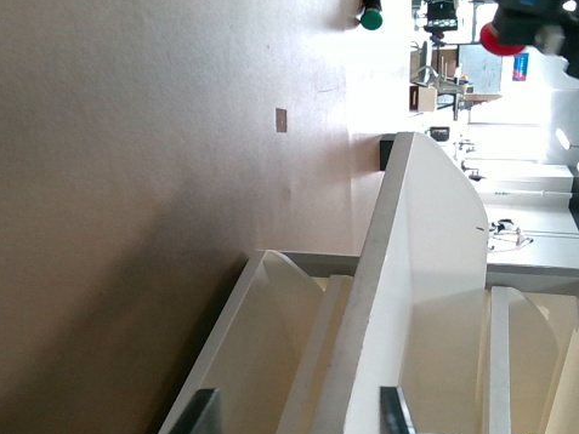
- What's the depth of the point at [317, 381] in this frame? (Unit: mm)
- approx. 334 mm
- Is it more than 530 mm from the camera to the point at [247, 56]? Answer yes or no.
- no
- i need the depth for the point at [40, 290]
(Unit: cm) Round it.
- approx. 22 cm
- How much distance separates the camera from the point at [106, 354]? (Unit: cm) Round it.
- approx. 26 cm
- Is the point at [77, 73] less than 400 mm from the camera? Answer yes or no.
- yes
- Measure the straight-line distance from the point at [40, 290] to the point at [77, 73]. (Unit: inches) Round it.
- approx. 4 in
